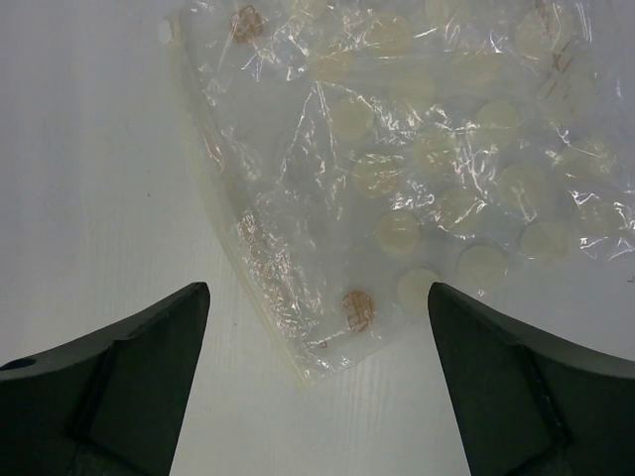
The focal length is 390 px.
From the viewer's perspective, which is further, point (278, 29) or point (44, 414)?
point (278, 29)

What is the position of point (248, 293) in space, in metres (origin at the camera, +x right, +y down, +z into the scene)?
(-0.052, 0.036, 0.276)

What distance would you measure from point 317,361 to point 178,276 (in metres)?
0.117

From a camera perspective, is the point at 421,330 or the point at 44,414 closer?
the point at 44,414

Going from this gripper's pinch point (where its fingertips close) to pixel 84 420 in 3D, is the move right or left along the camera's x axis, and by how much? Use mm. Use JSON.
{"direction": "left", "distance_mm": 43}

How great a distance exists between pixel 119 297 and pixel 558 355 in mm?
287

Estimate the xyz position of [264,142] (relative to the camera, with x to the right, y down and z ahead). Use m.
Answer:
(-0.039, -0.069, 0.267)

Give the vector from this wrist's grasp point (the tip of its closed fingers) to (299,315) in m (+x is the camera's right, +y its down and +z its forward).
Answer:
(-0.014, 0.032, 0.125)

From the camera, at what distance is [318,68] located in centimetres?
26.0

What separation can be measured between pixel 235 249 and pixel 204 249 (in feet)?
0.074

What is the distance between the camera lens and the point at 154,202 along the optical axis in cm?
27.8

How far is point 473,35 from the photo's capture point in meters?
0.249

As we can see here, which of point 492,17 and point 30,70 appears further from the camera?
point 30,70

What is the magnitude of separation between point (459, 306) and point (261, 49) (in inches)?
8.87

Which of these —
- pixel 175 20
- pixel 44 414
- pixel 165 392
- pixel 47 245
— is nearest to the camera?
pixel 44 414

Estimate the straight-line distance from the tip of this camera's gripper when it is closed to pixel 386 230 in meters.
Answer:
0.126

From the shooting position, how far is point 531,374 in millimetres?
78

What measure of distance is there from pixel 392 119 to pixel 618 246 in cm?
16.9

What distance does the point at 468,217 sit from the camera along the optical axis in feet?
0.844

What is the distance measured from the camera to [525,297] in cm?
25.7

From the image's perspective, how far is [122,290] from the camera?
28.6cm

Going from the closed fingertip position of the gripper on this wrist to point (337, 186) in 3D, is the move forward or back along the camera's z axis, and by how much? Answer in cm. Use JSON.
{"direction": "forward", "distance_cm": 11.5}

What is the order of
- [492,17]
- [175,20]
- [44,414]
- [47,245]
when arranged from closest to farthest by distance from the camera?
1. [44,414]
2. [492,17]
3. [175,20]
4. [47,245]

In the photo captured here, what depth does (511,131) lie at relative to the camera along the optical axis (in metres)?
0.251

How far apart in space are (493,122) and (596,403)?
22.9 centimetres

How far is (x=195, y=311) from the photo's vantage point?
136 millimetres

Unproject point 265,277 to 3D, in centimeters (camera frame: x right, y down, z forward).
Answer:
(-4.0, 2.5, 27.4)
